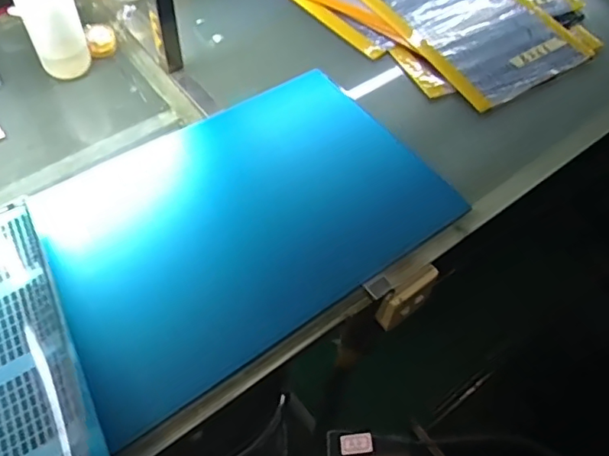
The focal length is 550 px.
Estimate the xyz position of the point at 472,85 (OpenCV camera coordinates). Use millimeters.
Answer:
(281, -237, 908)

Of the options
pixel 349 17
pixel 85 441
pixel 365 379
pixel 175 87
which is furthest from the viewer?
pixel 365 379

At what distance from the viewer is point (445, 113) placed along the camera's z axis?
924 millimetres

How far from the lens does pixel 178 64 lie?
0.891 metres

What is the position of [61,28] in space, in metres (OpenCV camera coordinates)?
(-0.362, -0.297, 0.805)

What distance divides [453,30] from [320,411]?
0.853 meters

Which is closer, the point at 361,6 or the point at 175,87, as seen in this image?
the point at 175,87

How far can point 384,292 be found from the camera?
69.7cm

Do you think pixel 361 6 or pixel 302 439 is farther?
pixel 302 439

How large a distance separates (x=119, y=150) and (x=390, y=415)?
79.3 centimetres

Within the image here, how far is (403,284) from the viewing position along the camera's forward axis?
2.378 ft

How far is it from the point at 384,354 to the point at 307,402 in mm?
238

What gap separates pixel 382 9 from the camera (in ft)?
3.297

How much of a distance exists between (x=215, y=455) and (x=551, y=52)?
920mm

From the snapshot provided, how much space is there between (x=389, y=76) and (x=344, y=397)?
723mm

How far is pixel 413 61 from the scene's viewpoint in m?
0.945

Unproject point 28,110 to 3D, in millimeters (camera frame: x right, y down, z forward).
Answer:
(-427, -182, 839)

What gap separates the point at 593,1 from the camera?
1174mm

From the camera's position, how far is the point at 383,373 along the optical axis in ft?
3.817

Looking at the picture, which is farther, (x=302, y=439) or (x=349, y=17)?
(x=302, y=439)

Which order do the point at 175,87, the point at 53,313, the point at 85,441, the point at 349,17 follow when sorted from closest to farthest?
1. the point at 85,441
2. the point at 53,313
3. the point at 175,87
4. the point at 349,17

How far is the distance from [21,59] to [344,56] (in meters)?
0.553

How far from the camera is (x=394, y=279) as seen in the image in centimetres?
71.9
